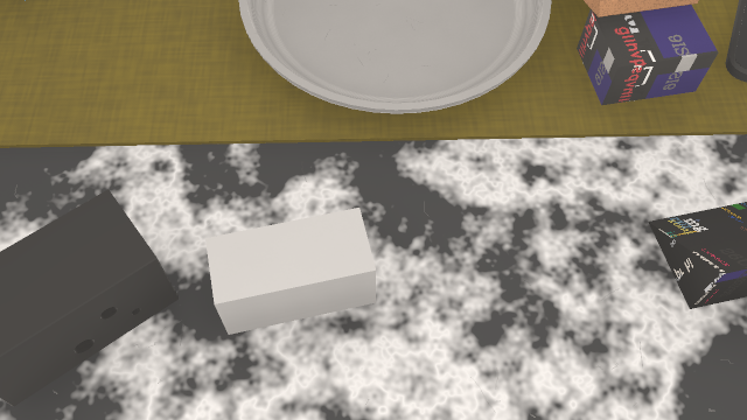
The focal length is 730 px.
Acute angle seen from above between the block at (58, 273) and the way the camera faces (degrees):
51 deg
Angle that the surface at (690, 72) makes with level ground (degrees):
90 deg
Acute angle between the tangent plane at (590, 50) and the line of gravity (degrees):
0 deg
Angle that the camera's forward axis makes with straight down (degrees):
30 deg
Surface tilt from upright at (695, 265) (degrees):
0 deg
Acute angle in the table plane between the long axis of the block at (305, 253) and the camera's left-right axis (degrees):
13 deg
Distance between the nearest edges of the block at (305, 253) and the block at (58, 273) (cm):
1.8 cm
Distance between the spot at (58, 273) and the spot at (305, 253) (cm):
9.4 cm
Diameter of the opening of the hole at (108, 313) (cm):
0.7 cm
